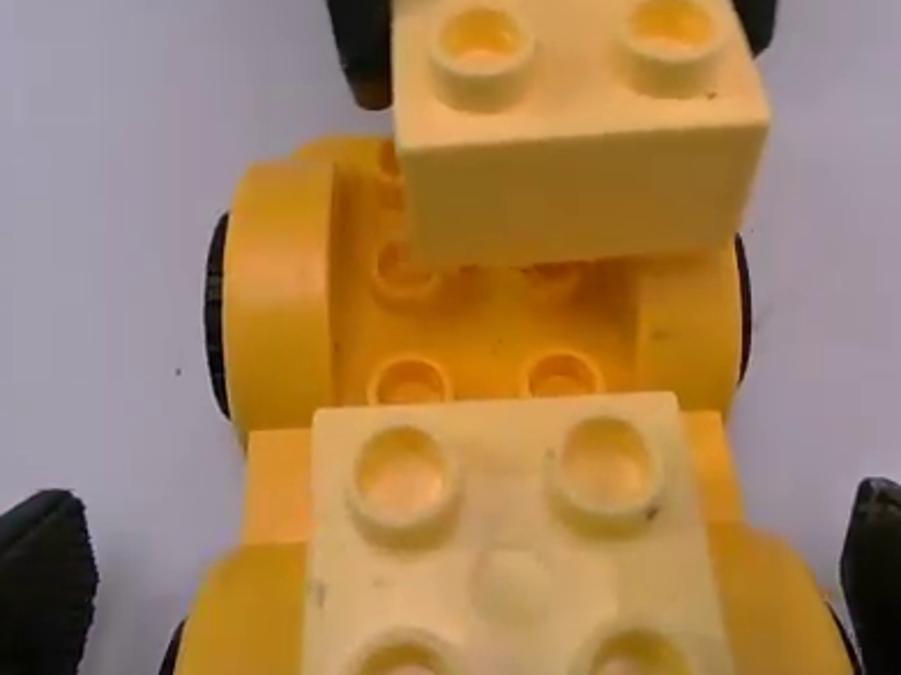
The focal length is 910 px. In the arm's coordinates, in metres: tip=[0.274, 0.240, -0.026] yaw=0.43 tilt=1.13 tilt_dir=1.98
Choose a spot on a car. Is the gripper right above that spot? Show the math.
Car: pixel (282, 312)
Spot straight below the gripper: (465, 537)
Offset right in the picture ≈ -0.020 m
Offset up in the picture ≈ 0.019 m
Picture right, in the arm's axes = (cos(yaw), sin(yaw)) = (cos(0.43), sin(0.43)) = (0.909, 0.417)
Picture up, in the arm's axes = (-sin(yaw), cos(yaw)) = (-0.417, 0.909)
Move = offset right × picture right + offset up × picture up = -0.020 × (0.909, 0.417) + 0.019 × (-0.417, 0.909) = (-0.026, 0.009) m
Goal = tip + move = (0.274, 0.240) + (-0.026, 0.009) = (0.248, 0.249) m
Length of the move = √((-0.026)² + 0.009²) = 0.028 m
Lined up (within 0.02 m)? 0.028 ≥ 0.02, so no
